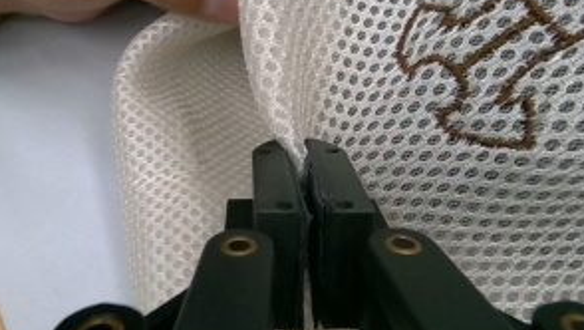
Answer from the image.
The surface at <497, 114> lies at roughly 12.8 centimetres from the camera.
Checking the surface at <451, 22> against the surface at <279, 106>, the farther from the camera turns out to be the surface at <451, 22>.
The estimated distance from the surface at <497, 114> to the surface at <116, 28> is 18.3 centimetres.
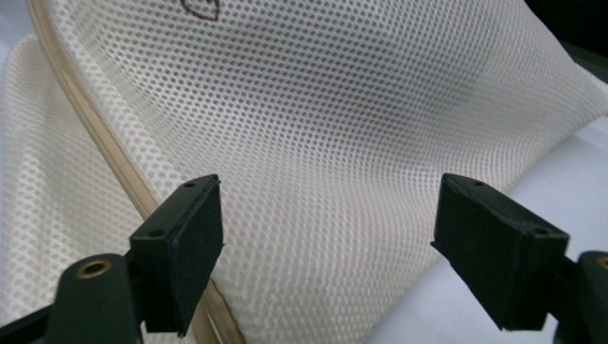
The surface at <194, 19> lies at roughly 16.0 centimetres from the camera.
Checking the surface at <158, 60> against the surface at <383, 107>, the farther from the camera turns out to be the surface at <383, 107>.
The estimated distance from the surface at <473, 85> to the surface at <172, 35> is 19.3 centimetres.
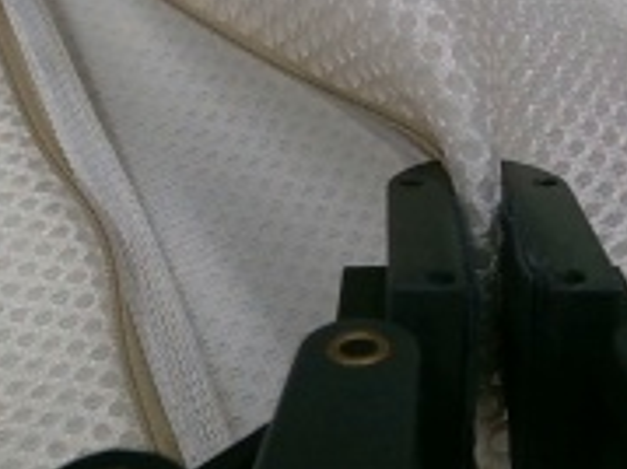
The surface at <401, 166> lies at roughly 14.9 centimetres from the camera.
Checking the surface at <404, 390> against the surface at <232, 71>, the farther from the camera turns out to be the surface at <232, 71>.
The estimated distance from the surface at <180, 54> to the surface at <232, 71> is 1.3 centimetres.
